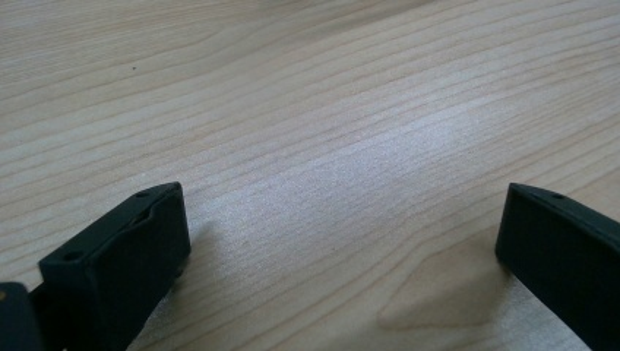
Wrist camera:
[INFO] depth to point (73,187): 10.6 centimeters
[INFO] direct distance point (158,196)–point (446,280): 8.2 centimeters
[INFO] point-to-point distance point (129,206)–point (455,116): 11.1 centimeters
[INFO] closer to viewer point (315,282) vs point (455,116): point (315,282)
